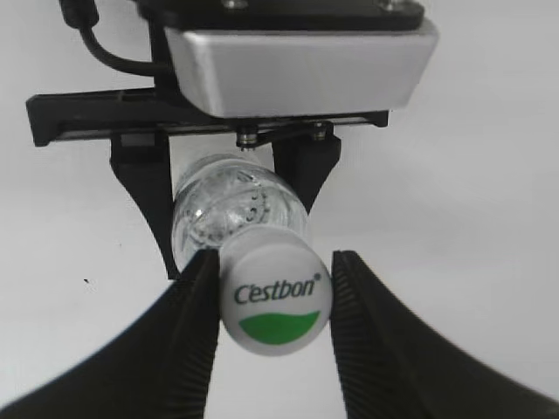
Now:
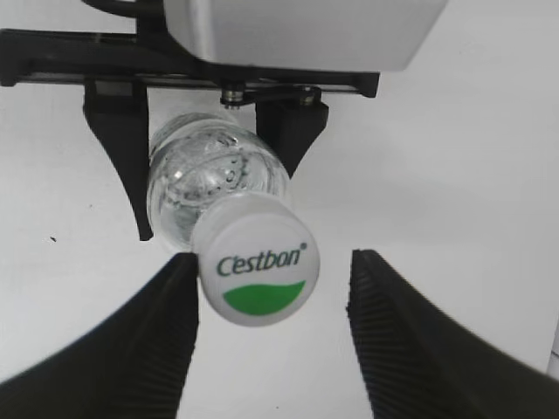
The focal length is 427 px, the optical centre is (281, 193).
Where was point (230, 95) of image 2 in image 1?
[244, 138]
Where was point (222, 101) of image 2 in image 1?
[237, 144]
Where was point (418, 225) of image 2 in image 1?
[443, 249]
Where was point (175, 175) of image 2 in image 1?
[197, 214]
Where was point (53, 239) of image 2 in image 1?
[86, 281]
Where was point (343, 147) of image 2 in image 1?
[360, 175]
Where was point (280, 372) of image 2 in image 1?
[313, 405]
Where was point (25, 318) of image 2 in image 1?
[63, 359]
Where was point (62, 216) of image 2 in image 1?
[95, 259]
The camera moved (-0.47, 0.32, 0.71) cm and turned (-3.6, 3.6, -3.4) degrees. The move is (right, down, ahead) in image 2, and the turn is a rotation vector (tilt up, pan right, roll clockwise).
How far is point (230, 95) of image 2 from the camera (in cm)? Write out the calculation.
Match in image 1: (244, 138)
Lens distortion: small
With the camera's turn undone = (244, 138) rotated by (3.6, -3.6, 3.4) degrees = (220, 107)
Parallax in y = 107 - 95 = 12 px
Pixels from centre = 107 - 193 = -86 px
Depth = (focal length * move down - pixels from centre * move ahead) / parallax = (427 * 0.32 - (-86) * 0.71) / 12 = (136.64 - (-61.06)) / 12 = 197.7 / 12 = 16.5 cm
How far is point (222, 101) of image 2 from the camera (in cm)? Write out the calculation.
Match in image 1: (237, 144)
Lens distortion: small
With the camera's turn undone = (237, 144) rotated by (3.6, -3.6, 3.4) degrees = (213, 113)
Parallax in y = 113 - 101 = 12 px
Pixels from centre = 113 - 193 = -80 px
Depth = (focal length * move down - pixels from centre * move ahead) / parallax = (427 * 0.32 - (-80) * 0.71) / 12 = (136.64 - (-56.8)) / 12 = 193.44 / 12 = 16.1 cm
